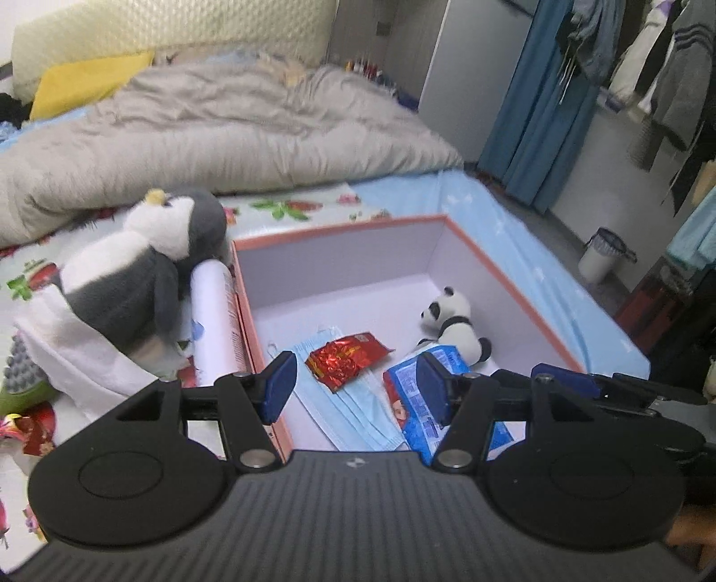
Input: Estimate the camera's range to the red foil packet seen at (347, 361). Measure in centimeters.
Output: approximately 39.3 centimeters
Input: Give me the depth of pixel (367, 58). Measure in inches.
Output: approximately 70.2 inches
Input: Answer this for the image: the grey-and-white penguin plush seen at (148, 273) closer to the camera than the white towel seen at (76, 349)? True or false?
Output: false
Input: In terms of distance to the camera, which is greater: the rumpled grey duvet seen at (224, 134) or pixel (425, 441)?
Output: the rumpled grey duvet seen at (224, 134)
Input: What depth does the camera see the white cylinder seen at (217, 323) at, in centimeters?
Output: approximately 35.9 centimeters
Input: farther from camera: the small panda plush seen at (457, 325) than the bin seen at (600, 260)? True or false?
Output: false
